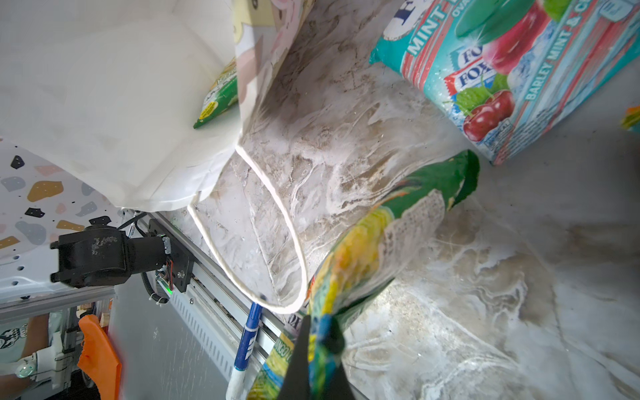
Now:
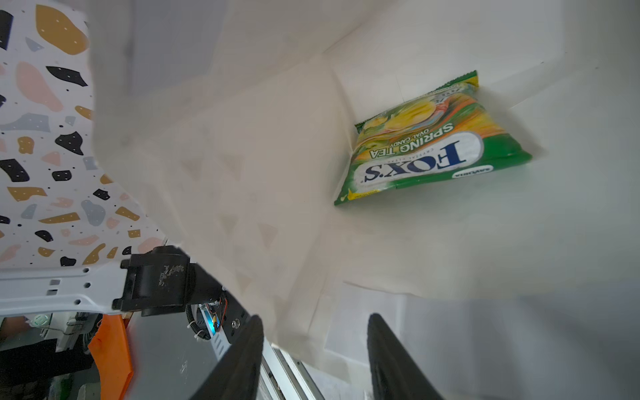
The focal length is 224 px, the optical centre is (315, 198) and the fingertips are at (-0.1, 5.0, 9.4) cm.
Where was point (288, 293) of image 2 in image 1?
[140, 182]
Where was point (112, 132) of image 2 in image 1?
out of view
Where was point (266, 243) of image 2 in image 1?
[109, 144]
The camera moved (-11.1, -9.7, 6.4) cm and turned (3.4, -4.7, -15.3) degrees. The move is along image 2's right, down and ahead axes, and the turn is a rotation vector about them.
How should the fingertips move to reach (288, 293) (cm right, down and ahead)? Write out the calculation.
In image 1: (140, 182)
Lens distortion: small
Without the rotation = (140, 182) rotated by (-3.4, 4.7, 15.3) degrees = (177, 155)
Parallax in y = 155 - 293 = -138 px
Pixels from centre = 155 - 198 = -43 px
Depth = (focal length * move down - pixels from centre * move ahead) / parallax = (224 * (-9.7) - (-43) * 6.4) / (-138) = (-2172.8 - (-275.2)) / (-138) = -1897.6 / (-138) = 13.8 cm
Right of the camera: about -1.6 cm
Down from the camera: about 5.5 cm
From the fingertips = (right, down, depth) - fingertips = (-1.6, 5.5, 13.8) - (-0.1, 5.0, 9.4) = (-1.5, 0.5, 4.4) cm
Is that point where the fingertips would close? no
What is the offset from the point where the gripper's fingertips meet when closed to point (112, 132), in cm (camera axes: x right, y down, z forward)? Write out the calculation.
In image 1: out of view, so can't triangulate
Estimated depth: about 7.8 cm
Right of the camera = (x - centre x) * depth / focal length = (112 - 315) * 7.8 / 224 = -7.1 cm
Down from the camera = (y - centre y) * depth / focal length = (132 - 198) * 7.8 / 224 = -2.3 cm
From the fingertips = (right, down, depth) - fingertips = (-7.1, -2.3, 7.8) - (-0.1, 5.0, 9.4) = (-7.0, -7.3, -1.6) cm
Is that point where the fingertips would close? no
